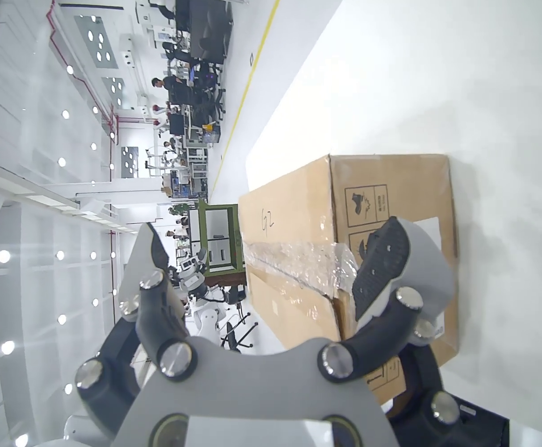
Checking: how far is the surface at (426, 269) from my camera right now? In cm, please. 6.8 centimeters
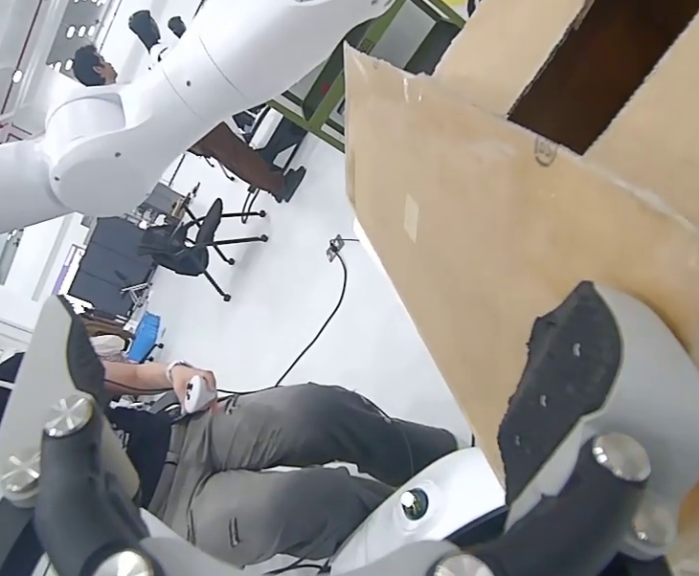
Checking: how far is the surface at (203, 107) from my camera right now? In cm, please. 42.1 centimeters
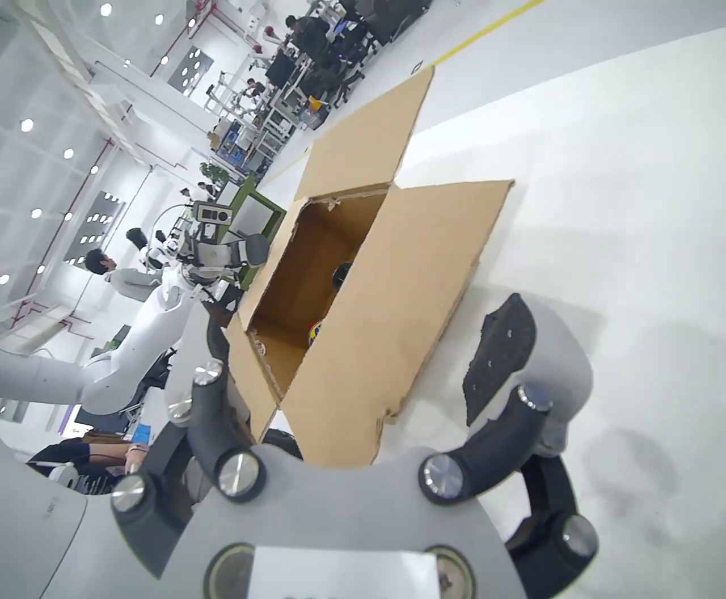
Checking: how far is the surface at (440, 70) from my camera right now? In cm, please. 204.9 centimeters
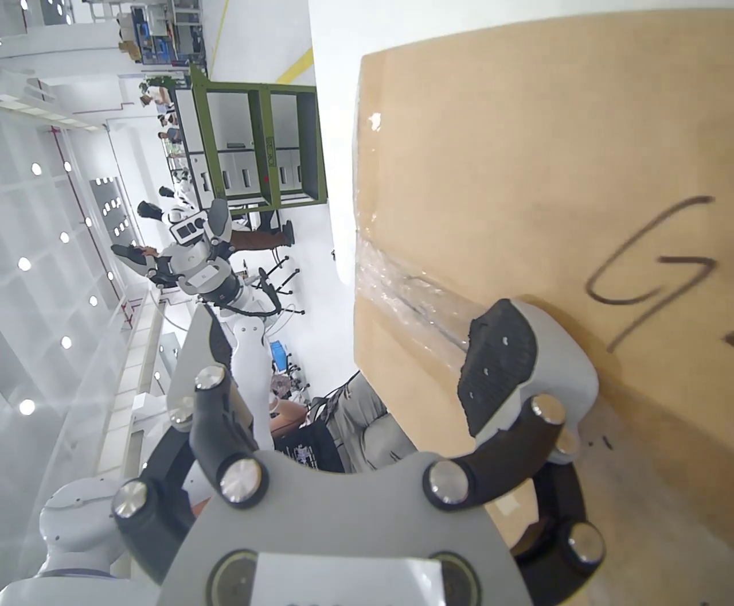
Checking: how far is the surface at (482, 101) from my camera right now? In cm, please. 8.5 centimeters
